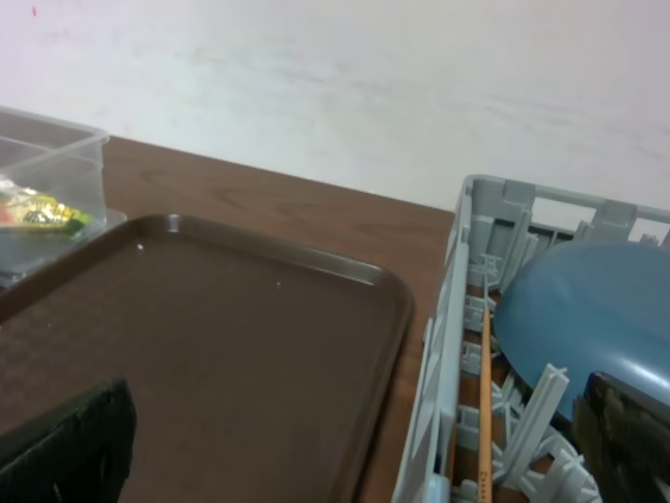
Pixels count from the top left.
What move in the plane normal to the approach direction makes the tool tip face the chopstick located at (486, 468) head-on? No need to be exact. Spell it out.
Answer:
eight centimetres right, fourteen centimetres down
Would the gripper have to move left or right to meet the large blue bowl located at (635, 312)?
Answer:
right
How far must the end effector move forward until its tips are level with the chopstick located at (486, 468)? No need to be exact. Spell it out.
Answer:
ten centimetres
